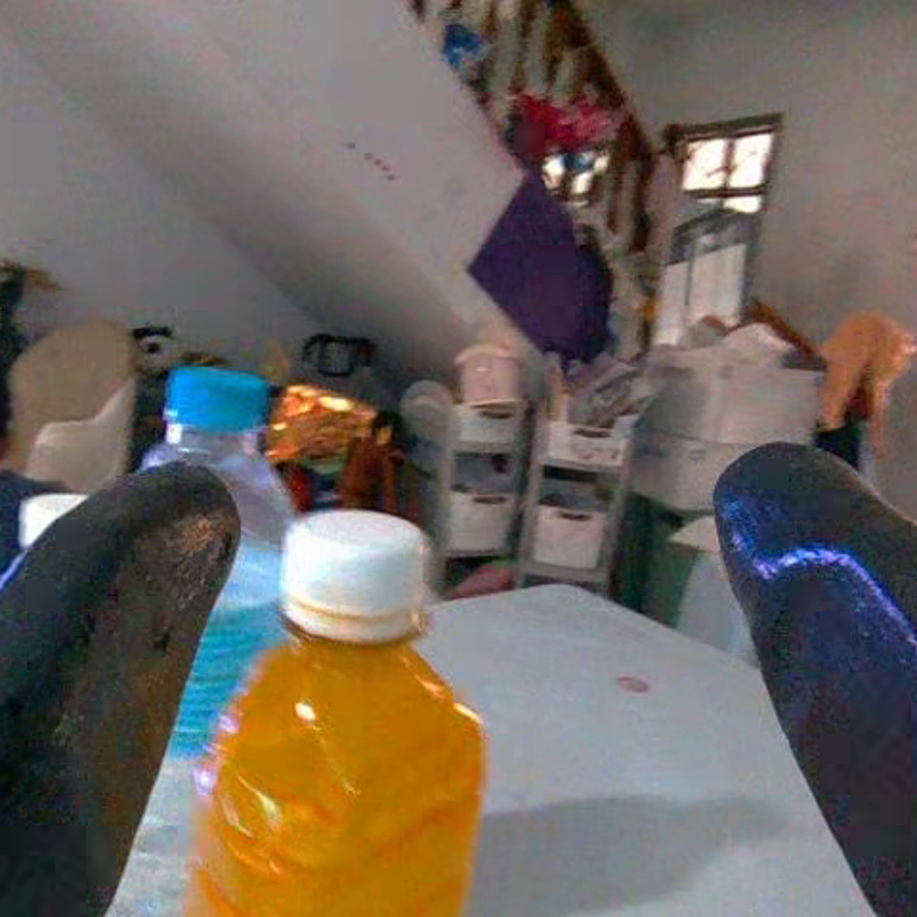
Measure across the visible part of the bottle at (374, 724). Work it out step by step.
Real size ≈ 5.4 cm
Edge pixels: (229, 708), (483, 737)
Size in the image = √((483 - 229)² + (737 - 708)²) = 256 px
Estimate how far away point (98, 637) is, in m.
0.06
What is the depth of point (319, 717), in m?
0.15
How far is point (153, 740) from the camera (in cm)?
7.3
